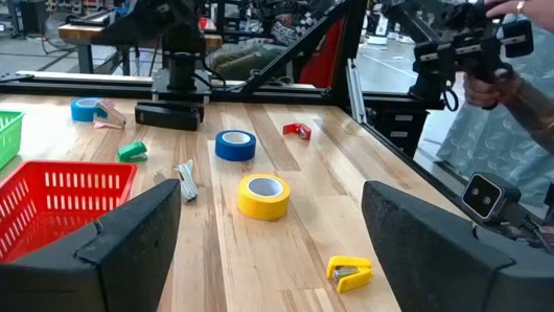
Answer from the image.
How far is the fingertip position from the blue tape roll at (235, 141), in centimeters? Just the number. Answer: 41.5
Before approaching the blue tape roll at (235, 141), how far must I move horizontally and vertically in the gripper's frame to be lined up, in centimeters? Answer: 2.5 left, 12.1 down
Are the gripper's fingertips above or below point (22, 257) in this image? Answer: above
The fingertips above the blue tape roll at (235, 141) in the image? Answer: no
